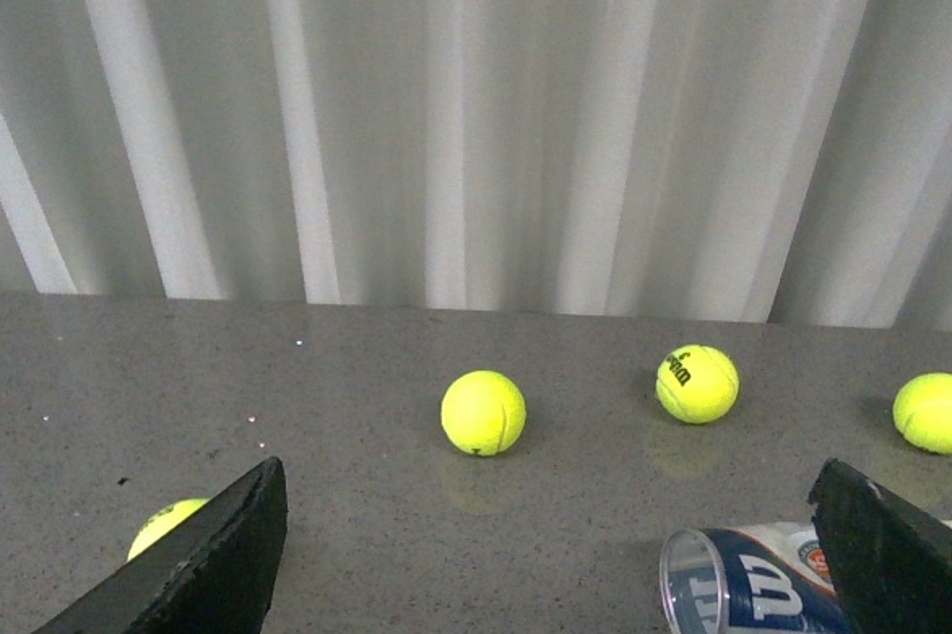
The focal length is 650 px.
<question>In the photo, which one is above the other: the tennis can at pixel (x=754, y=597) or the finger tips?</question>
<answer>The finger tips appear above the tennis can at pixel (x=754, y=597) in the photo.</answer>
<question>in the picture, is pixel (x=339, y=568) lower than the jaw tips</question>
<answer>Yes.</answer>
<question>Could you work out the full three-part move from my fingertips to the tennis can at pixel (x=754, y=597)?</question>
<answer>The move is 11.9 cm to the right, 18.5 cm down and 12.9 cm forward.</answer>
